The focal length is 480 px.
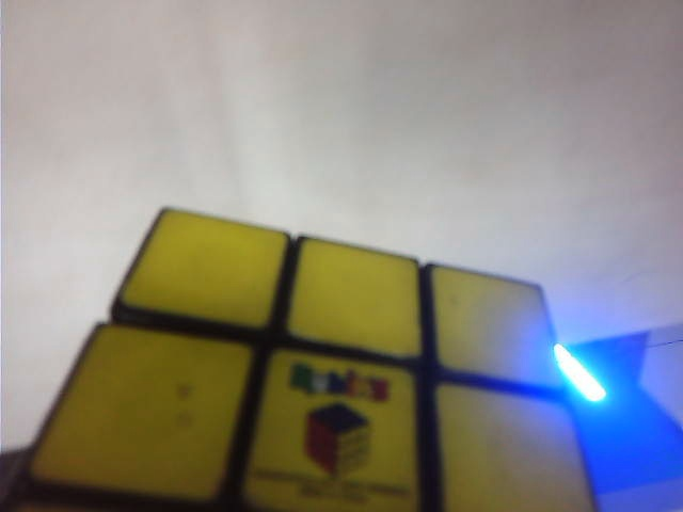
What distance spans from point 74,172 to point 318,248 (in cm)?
12.9

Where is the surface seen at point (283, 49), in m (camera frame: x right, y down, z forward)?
(-0.021, -0.064, 0.150)

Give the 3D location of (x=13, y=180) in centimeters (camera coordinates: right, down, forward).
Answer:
(-11.1, -2.5, 16.0)

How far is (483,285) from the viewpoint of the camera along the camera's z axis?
71 millimetres

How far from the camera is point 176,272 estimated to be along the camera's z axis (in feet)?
0.200

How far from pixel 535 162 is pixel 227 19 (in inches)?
4.50

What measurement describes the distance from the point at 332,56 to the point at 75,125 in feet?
0.275

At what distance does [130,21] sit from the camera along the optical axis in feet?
0.465

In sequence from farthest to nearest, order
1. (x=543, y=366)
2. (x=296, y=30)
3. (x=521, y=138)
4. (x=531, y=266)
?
(x=531, y=266) > (x=521, y=138) > (x=296, y=30) > (x=543, y=366)

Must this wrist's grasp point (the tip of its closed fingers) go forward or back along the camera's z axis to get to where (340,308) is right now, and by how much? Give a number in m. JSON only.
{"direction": "back", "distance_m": 0.033}

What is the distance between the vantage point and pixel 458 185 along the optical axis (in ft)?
0.583

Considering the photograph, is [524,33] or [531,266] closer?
[524,33]

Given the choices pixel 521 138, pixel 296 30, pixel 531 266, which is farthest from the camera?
pixel 531 266

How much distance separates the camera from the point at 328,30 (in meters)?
0.148

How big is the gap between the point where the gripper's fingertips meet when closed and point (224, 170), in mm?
104

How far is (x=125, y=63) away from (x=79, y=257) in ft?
0.234

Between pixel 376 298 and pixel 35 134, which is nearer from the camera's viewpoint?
pixel 376 298

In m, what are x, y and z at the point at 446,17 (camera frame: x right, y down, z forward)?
(0.030, -0.074, 0.150)

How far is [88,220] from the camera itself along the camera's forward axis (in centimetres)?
16.9

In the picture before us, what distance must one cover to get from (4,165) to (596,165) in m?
0.204

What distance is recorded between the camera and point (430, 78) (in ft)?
0.520

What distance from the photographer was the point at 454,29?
15.2 cm

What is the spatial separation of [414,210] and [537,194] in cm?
4.7

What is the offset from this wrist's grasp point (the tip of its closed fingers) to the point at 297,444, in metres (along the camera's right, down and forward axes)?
(0.004, -0.019, -0.046)

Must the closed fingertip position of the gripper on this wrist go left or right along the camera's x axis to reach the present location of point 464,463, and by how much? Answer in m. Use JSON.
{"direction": "right", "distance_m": 0.021}

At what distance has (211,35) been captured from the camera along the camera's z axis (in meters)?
0.146
